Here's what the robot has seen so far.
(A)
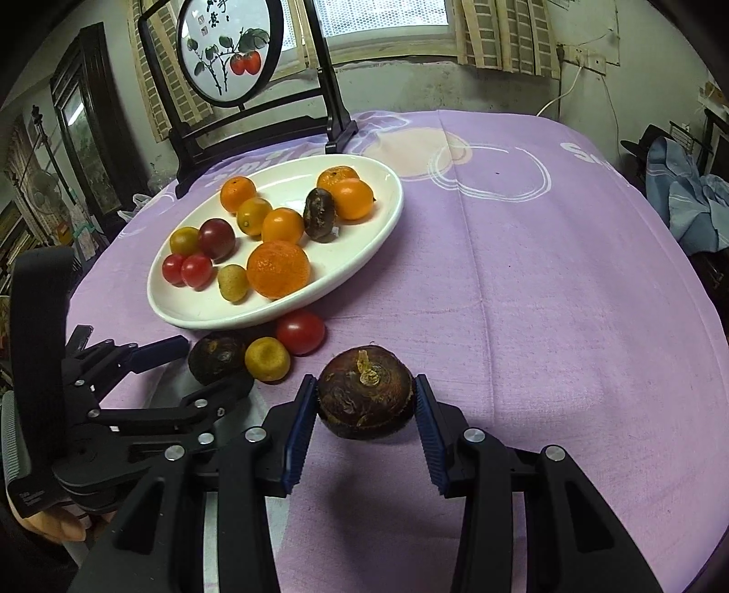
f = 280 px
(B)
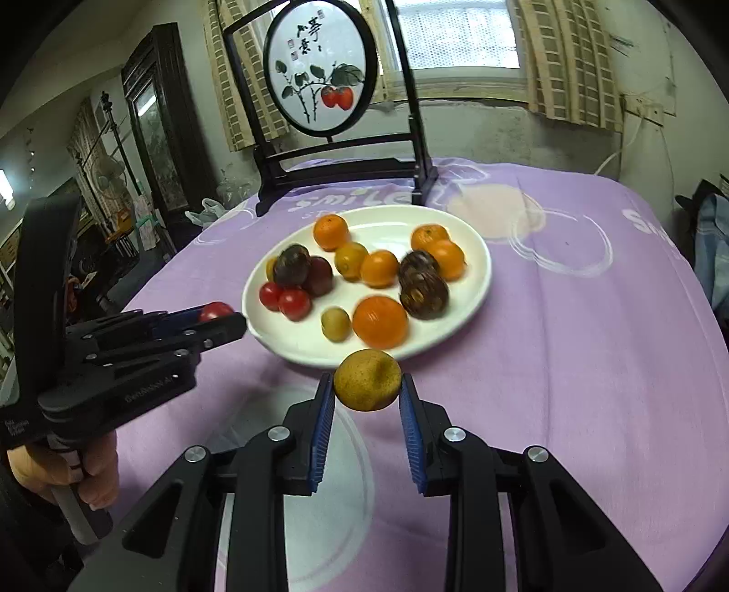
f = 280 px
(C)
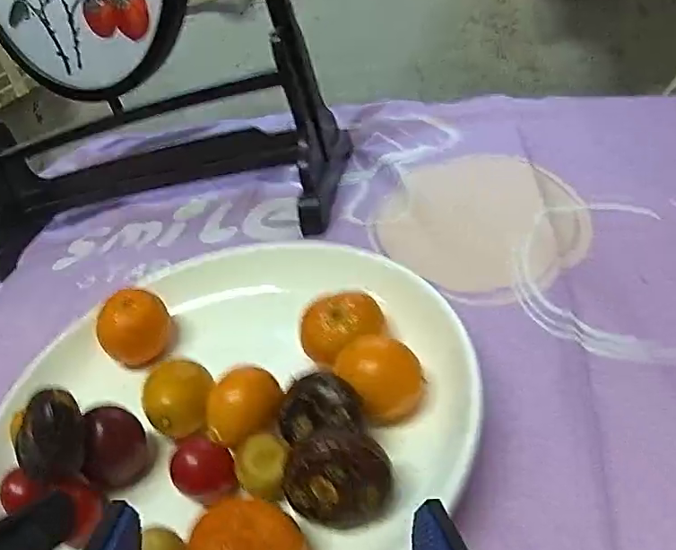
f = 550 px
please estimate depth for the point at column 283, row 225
Seen from the camera, the point at column 283, row 225 lies at a depth of 16.7 in.

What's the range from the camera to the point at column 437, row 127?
From the lens, the point at column 437, row 127 is about 19.5 in away.

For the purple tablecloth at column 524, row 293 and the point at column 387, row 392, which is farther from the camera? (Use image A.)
Of the purple tablecloth at column 524, row 293 and the point at column 387, row 392, the one sitting further away is the purple tablecloth at column 524, row 293.

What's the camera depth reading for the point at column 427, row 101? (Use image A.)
From where the picture was taken, the point at column 427, row 101 is about 31.2 in away.

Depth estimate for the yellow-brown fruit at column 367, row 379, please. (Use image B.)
Looking through the camera, the yellow-brown fruit at column 367, row 379 is about 4.3 in away.

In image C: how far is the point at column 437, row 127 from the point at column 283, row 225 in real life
The vector from the point at column 283, row 225 to the point at column 437, row 127 has a length of 7.1 in.

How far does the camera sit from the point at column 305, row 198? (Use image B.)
Measured from the camera, the point at column 305, row 198 is 21.1 in away.

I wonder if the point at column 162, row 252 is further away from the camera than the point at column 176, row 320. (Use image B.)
Yes.

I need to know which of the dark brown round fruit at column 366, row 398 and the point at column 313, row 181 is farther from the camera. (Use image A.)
For the dark brown round fruit at column 366, row 398 versus the point at column 313, row 181, the deeper object is the point at column 313, row 181.

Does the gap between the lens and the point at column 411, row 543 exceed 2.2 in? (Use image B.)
Yes.

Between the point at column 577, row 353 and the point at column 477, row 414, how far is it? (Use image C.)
The 3D distance between the point at column 477, row 414 and the point at column 577, row 353 comes to 3.3 in.

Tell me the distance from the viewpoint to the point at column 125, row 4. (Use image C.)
From the look of it, the point at column 125, row 4 is 14.7 in from the camera.

